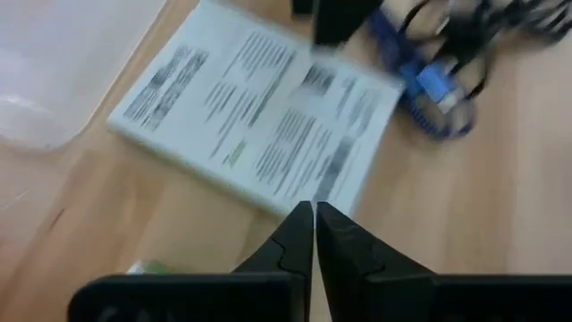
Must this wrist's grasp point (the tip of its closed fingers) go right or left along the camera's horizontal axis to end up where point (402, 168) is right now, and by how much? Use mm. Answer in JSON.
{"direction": "right", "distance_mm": 52}

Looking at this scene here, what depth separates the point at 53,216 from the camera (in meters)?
0.132

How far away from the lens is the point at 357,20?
4.68 inches

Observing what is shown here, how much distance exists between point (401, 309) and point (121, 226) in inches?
5.17

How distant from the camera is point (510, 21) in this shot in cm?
16.5

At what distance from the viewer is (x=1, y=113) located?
5.66 inches

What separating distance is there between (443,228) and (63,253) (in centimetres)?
18.2

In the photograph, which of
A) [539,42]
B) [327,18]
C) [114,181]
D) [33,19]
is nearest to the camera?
[327,18]

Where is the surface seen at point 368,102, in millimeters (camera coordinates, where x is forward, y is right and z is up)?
(159, 44, 34)

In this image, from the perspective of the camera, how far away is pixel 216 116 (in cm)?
14.9

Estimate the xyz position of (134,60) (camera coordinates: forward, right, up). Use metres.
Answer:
(0.160, -0.086, 0.058)

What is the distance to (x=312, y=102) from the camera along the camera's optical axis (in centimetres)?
15.7

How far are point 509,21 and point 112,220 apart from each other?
0.782ft

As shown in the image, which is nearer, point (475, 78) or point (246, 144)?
point (246, 144)

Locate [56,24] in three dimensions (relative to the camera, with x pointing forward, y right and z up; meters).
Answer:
(0.162, -0.131, 0.079)

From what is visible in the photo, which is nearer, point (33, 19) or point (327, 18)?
point (327, 18)

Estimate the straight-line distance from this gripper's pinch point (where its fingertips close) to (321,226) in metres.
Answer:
0.021

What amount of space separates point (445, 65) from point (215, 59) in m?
0.128

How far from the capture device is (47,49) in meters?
0.157

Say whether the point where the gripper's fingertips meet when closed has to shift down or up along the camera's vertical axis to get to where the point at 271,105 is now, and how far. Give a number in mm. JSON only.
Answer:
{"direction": "up", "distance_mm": 50}

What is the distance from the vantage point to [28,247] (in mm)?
127

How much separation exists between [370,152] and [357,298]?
10.0 centimetres

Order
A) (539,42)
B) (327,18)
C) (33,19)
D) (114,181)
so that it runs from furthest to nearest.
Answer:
(539,42) > (33,19) > (114,181) > (327,18)

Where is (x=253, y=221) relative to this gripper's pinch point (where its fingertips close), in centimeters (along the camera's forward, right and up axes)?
(3.1, -2.7, -0.9)

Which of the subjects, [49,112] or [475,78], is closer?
[49,112]

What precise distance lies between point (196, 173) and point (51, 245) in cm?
7.0

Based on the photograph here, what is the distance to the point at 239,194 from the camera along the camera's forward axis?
144 millimetres
